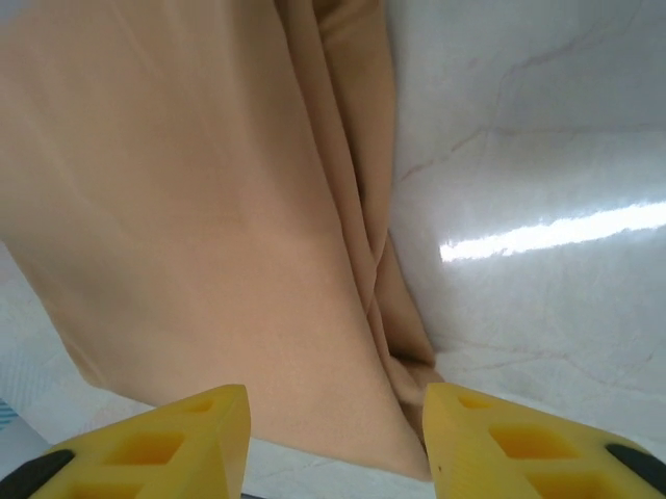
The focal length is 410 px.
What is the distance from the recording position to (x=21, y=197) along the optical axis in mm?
216

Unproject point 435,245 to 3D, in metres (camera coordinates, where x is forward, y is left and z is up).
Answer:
(0.139, -0.036, 0.002)

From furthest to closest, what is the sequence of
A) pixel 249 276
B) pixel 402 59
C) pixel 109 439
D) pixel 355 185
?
1. pixel 249 276
2. pixel 355 185
3. pixel 402 59
4. pixel 109 439

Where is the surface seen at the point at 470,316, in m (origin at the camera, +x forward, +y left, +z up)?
(0.149, -0.052, -0.024)

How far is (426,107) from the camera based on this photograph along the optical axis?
115 millimetres

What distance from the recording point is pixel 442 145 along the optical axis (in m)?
0.119

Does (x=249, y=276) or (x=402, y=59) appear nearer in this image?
(x=402, y=59)

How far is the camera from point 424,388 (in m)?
0.152

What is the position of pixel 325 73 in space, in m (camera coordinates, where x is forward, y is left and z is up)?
(0.117, 0.001, 0.051)

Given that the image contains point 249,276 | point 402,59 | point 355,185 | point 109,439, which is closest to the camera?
point 109,439

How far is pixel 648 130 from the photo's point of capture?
0.096 meters

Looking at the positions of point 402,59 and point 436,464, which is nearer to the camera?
point 436,464

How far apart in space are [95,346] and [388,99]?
0.784 ft

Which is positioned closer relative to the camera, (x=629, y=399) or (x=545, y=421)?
(x=545, y=421)

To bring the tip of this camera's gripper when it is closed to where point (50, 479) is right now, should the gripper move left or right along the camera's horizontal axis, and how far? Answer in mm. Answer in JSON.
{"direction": "left", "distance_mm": 41}

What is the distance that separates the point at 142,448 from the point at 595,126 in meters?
0.123

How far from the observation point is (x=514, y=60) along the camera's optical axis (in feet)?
0.328

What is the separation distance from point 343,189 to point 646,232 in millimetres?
85

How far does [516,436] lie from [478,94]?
0.272ft

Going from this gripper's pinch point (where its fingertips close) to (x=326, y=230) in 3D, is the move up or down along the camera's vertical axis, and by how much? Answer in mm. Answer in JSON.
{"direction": "up", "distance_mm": 42}

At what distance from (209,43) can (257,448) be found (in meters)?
0.270

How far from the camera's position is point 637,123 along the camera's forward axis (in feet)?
0.317

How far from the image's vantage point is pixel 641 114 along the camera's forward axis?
95mm

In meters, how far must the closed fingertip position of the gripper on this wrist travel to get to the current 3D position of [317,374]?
0.082

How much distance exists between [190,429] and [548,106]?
10.9 cm

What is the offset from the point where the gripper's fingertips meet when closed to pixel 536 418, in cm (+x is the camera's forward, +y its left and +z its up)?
(-2.2, -3.5, 0.6)

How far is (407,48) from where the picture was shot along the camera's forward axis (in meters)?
0.108
